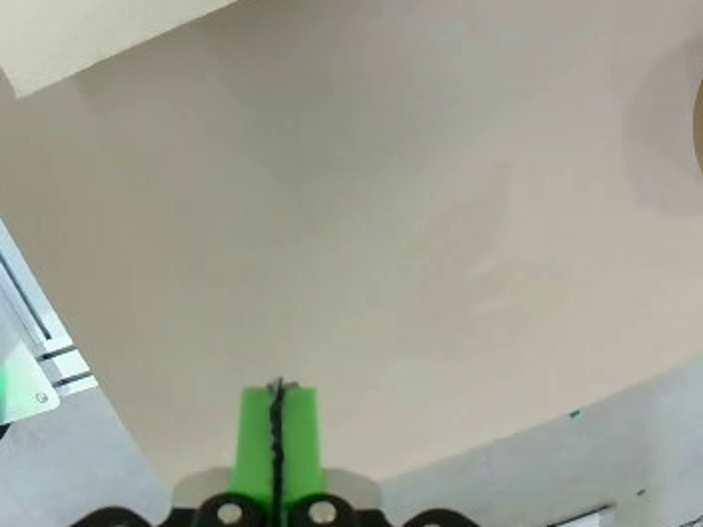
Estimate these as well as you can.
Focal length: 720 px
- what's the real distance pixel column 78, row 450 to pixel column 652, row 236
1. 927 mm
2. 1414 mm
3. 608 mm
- 2
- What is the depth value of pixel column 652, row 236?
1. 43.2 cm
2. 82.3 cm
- 1
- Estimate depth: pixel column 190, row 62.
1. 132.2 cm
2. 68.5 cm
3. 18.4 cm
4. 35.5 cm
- 4
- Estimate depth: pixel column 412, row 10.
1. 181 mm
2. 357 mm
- 2
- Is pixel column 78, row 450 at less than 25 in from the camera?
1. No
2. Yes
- 1
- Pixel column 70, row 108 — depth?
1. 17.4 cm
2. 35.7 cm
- 2
